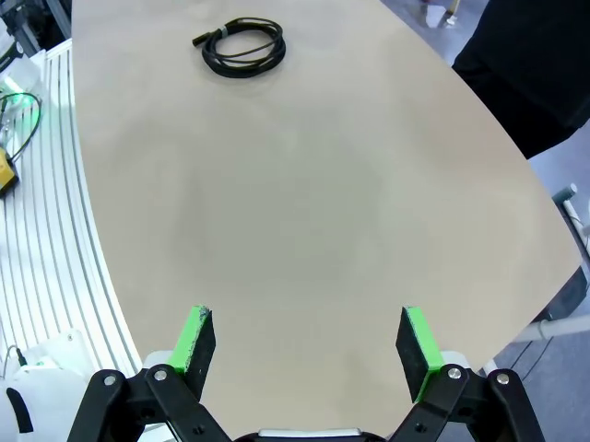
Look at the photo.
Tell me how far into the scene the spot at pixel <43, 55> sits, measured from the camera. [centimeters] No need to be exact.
roughly 67 cm
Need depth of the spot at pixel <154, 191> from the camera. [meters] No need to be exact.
roughly 0.38 m
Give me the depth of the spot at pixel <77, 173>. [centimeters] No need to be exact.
roughly 55 cm
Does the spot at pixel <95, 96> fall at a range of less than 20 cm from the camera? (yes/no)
no
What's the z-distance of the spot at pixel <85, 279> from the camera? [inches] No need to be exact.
roughly 19 in
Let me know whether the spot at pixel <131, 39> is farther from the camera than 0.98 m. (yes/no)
no
